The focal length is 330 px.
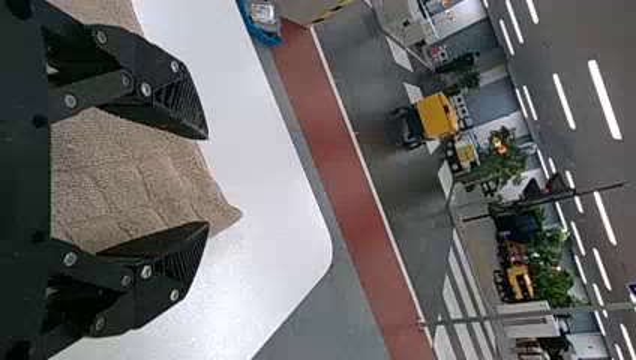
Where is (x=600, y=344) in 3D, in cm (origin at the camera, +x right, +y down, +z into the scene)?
(1074.0, 640.8, 1252.0)

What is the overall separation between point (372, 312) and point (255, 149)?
213.9 centimetres

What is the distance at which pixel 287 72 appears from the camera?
224.4 centimetres

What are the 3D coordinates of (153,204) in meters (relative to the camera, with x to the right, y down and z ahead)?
(-0.117, 0.018, 0.225)

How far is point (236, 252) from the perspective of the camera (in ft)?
0.91

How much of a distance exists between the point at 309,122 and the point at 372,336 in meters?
1.50

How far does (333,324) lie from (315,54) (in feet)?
7.01

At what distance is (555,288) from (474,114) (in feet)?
25.50

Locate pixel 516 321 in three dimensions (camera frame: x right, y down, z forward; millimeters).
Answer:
(3658, 2703, 6089)

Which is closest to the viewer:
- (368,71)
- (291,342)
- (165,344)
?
(165,344)

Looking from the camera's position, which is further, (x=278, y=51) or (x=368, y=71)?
(x=368, y=71)

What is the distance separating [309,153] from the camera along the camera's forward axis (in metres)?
2.15

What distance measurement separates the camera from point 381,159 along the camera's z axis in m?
3.50

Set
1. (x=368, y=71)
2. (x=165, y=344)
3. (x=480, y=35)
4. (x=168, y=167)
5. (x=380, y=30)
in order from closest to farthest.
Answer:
(x=165, y=344)
(x=168, y=167)
(x=368, y=71)
(x=380, y=30)
(x=480, y=35)

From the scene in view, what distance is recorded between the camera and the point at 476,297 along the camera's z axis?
220.94 inches

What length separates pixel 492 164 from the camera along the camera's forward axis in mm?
7912

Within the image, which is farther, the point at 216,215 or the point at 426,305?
the point at 426,305

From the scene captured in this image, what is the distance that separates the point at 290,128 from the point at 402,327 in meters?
1.80

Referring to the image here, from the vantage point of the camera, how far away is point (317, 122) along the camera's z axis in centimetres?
241.3

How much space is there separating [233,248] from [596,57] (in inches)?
242.58

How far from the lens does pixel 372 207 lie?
2.82 metres

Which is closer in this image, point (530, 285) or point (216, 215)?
point (216, 215)

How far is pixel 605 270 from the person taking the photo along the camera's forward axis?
854.0cm
